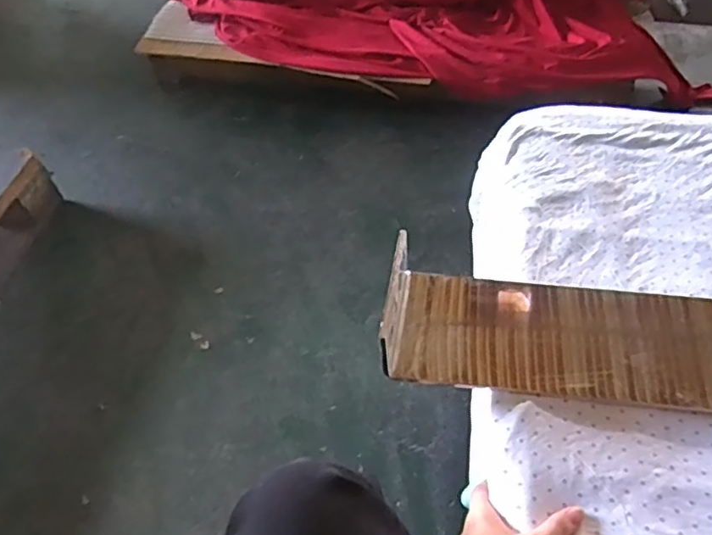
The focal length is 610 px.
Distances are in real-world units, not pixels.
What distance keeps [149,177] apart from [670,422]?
1.13 m

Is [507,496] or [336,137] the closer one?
[507,496]

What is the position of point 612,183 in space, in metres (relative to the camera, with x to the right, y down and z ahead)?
(0.313, -0.102, 0.714)

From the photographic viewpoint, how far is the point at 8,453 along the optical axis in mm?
983

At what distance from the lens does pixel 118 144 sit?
1.42 m

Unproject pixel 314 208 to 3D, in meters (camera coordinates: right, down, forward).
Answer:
(-0.084, -0.123, 1.256)

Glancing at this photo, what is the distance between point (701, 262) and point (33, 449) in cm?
96.2

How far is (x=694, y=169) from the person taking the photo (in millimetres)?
715

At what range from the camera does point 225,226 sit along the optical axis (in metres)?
1.24

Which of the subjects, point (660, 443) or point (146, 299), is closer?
point (660, 443)

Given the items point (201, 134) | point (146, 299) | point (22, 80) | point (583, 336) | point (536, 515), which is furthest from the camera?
point (22, 80)

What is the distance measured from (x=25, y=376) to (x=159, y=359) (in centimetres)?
20.9

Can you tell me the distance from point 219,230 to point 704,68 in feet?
4.00

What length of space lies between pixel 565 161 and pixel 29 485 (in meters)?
0.88

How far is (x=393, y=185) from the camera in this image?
1257 millimetres

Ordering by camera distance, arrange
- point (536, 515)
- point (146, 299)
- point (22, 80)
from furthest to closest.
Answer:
point (22, 80), point (146, 299), point (536, 515)

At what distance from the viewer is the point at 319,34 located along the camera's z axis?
136.8 cm

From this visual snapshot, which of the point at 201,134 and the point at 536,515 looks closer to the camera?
the point at 536,515

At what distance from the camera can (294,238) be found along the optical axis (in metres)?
1.20

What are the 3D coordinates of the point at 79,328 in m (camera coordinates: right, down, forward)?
(-0.471, 0.101, 1.103)

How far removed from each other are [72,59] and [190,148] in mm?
550

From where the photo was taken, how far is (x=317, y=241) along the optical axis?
3.900 feet

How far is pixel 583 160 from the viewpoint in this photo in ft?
2.42
